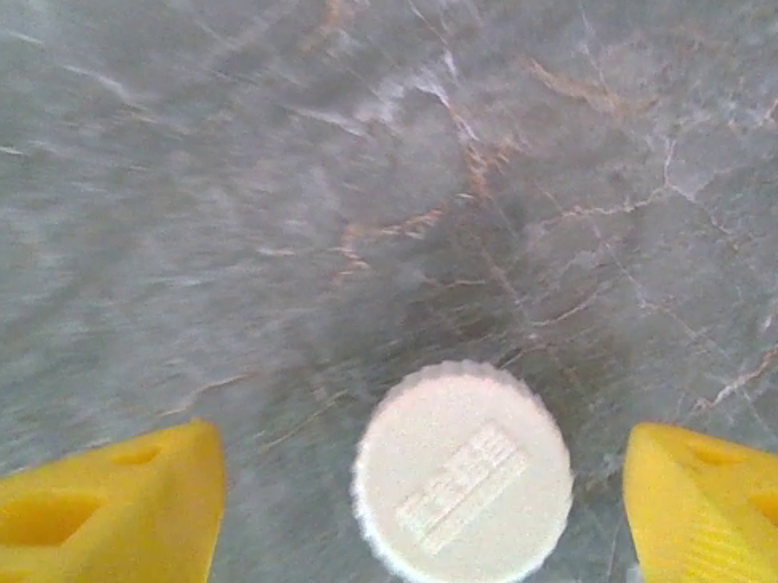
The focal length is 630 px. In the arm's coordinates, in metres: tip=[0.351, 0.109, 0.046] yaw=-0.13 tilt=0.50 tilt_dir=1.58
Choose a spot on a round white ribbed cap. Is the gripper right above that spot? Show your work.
Round white ribbed cap: pixel (461, 476)
Where the gripper would land: (434, 412)
Offset right in the picture ≈ 0.005 m
Offset up in the picture ≈ -0.012 m
Picture right, in the arm's axes = (cos(yaw), sin(yaw)) = (cos(-0.13), sin(-0.13)) = (0.992, -0.130)
Picture up, in the arm's axes = (-sin(yaw), cos(yaw)) = (0.130, 0.992)
Move = offset right * picture right + offset up * picture up = 0.005 * (0.992, -0.130) + (-0.012) * (0.130, 0.992) = (0.003, -0.013) m
New position = tip + move = (0.351, 0.109) + (0.003, -0.013) = (0.354, 0.096) m
Length of the move = sqrt(0.003^2 + (-0.013)^2) = 0.013 m
Lined up (within 0.02 m)? 0.013 < 0.02, so yes
